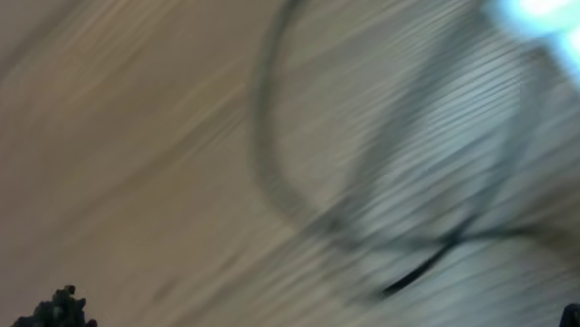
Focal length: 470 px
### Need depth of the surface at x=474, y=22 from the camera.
roughly 26.1 centimetres

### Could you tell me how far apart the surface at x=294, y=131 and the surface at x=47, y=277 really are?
roughly 27.4 centimetres

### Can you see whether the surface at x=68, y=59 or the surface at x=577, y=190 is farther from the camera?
the surface at x=68, y=59

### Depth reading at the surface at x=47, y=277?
roughly 43.2 centimetres

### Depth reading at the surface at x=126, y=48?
roughly 38.6 centimetres

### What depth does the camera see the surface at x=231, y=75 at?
roughly 33.9 centimetres

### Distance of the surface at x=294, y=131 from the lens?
roughly 31.7 centimetres

